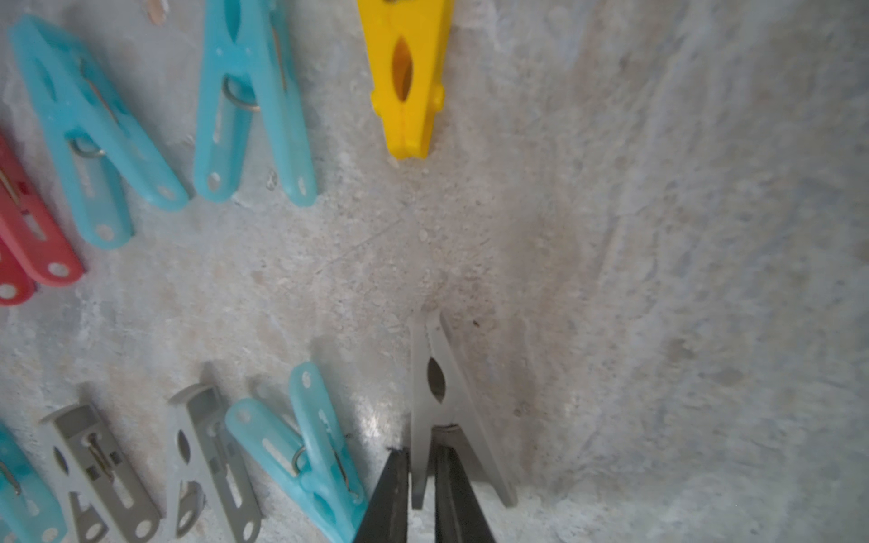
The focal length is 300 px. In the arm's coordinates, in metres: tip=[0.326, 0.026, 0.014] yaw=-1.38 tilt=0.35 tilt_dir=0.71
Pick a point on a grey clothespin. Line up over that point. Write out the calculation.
Grey clothespin: at (437, 376)
Where the gripper would land: (423, 460)
Error right in the image ≈ 0.004 m
Error up in the image ≈ 0.029 m
Image right, in the arm's axes = (cos(yaw), sin(yaw)) = (cos(-1.38), sin(-1.38)) = (0.190, -0.982)
Image up, in the arm's axes = (-sin(yaw), cos(yaw)) = (0.982, 0.190)
Move = error right * image right + error up * image up = 0.004 * (0.190, -0.982) + 0.029 * (0.982, 0.190) = (0.029, 0.002) m
Goal = tip + move = (0.326, 0.026) + (0.029, 0.002) = (0.355, 0.028) m
Length of the move = sqrt(0.029^2 + 0.002^2) = 0.029 m
Lined up before the move (within 0.02 m)? 0.029 >= 0.02, so no
